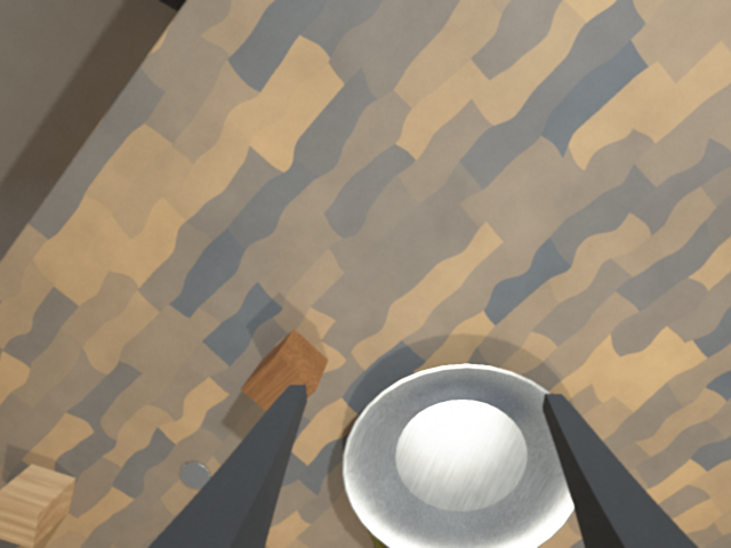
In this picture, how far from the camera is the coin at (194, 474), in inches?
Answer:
14.8 inches.
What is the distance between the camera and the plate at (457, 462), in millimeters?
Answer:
343 millimeters.
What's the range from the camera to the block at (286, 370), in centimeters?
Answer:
29.1 centimeters.
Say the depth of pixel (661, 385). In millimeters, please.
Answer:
309 millimeters.
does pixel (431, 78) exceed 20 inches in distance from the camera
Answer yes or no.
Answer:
No.
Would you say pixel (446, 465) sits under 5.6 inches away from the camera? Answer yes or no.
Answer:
No.
